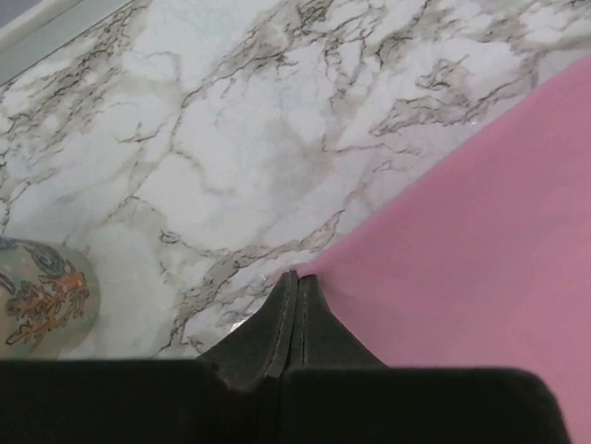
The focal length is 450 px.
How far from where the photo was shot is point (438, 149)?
0.899 feet

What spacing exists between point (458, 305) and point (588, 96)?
0.14 meters

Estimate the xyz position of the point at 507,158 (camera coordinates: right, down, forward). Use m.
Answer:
(0.122, -0.036, 0.252)

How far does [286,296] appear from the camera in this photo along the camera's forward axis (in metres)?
0.12

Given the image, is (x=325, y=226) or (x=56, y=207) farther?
(x=56, y=207)

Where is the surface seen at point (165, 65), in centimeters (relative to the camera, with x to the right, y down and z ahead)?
(-8.7, -10.5, 30.8)

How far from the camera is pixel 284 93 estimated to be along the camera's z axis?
29.3 cm

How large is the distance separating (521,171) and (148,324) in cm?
25.0

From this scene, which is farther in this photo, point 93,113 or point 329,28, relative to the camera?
point 93,113

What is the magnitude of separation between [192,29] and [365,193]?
0.530 feet

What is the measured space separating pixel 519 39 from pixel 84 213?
0.30 metres

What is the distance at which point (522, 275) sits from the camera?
0.25m

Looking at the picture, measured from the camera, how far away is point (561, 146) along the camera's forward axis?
0.25m

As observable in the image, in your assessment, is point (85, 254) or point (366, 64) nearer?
point (366, 64)

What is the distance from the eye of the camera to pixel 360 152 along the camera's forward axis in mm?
282

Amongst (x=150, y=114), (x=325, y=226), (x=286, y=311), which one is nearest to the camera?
(x=286, y=311)

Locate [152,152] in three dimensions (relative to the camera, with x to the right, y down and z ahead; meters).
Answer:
(-0.096, -0.047, 0.306)

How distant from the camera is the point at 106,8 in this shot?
1.049ft

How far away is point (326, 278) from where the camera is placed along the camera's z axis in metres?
0.26

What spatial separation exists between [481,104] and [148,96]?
0.22m

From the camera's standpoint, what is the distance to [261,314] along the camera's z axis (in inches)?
4.21

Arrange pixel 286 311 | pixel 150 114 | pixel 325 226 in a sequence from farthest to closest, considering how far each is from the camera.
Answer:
pixel 150 114, pixel 325 226, pixel 286 311
